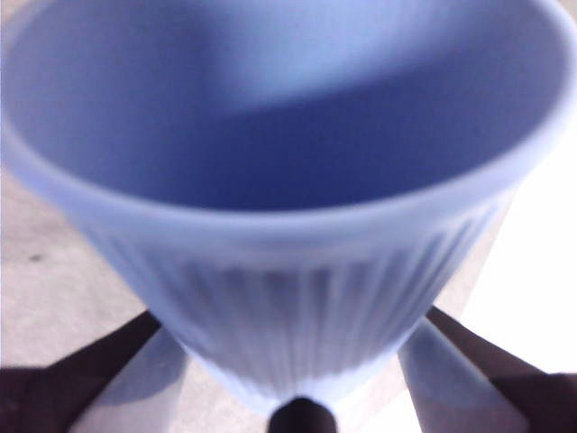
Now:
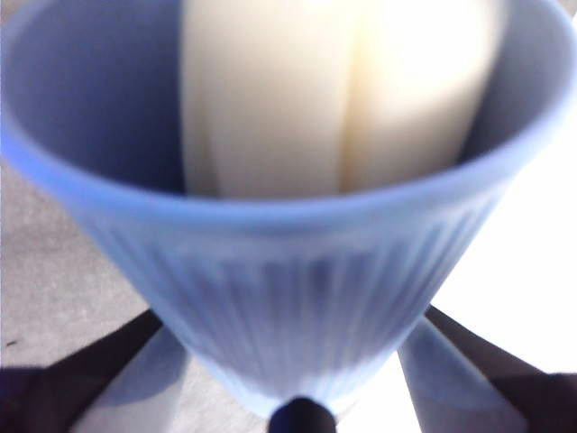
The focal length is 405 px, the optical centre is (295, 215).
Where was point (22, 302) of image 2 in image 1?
[32, 213]
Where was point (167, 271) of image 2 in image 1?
moved
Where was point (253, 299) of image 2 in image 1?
moved
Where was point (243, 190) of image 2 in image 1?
out of view
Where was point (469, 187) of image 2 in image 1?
moved
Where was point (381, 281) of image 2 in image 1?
moved
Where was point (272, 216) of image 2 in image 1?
moved
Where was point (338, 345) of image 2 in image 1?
moved
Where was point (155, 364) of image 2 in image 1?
on the gripper
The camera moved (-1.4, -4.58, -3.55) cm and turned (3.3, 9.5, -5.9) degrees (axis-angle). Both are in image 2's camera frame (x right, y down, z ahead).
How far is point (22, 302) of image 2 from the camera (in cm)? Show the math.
Match in image 1: (32, 213)
Lens distortion: small
Corrected for the turn = (32, 213) rotated by (-3.3, -9.5, 5.9) degrees = (-75, 203)
Shift in y = 203 - 302 = -99 px
Pixels from centre = 203 - 215 = -12 px
Depth = (focal length * move down - pixels from centre * move ahead) / shift = (405 * (-4.58) - (-12) * (-3.55)) / (-99) = (-1854.9 - 42.6) / (-99) = -1897.5 / (-99) = 19.2 cm
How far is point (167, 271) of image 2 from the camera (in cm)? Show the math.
Match in image 1: it moved, so can't triangulate
Depth by eye ≈ 6.3 cm
